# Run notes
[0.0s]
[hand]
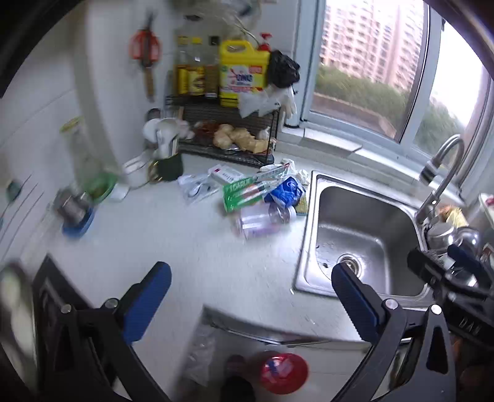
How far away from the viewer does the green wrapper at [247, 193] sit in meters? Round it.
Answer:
0.41
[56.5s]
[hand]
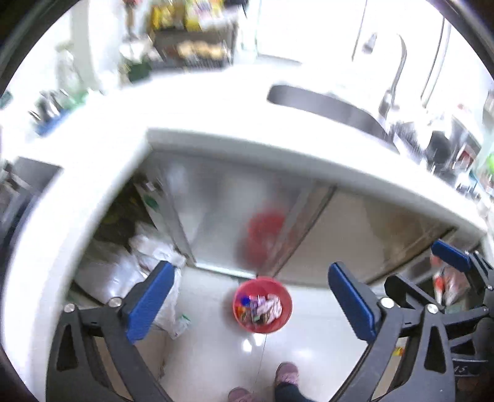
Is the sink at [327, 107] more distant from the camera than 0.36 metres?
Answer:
Yes
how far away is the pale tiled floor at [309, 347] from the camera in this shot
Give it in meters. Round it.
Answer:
0.70
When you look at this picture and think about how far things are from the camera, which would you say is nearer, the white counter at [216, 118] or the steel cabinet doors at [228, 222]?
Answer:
white counter
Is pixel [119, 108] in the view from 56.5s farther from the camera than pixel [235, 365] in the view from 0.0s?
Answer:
No
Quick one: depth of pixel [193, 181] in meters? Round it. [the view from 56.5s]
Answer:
0.36
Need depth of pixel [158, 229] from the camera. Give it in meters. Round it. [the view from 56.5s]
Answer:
0.60
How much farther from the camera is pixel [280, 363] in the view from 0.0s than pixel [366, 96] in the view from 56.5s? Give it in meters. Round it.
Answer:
0.13
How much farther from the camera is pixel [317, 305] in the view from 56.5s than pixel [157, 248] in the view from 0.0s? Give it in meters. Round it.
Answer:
0.47
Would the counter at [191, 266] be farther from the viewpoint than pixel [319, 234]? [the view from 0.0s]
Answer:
No
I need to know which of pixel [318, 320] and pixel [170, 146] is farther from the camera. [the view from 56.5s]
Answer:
pixel [318, 320]
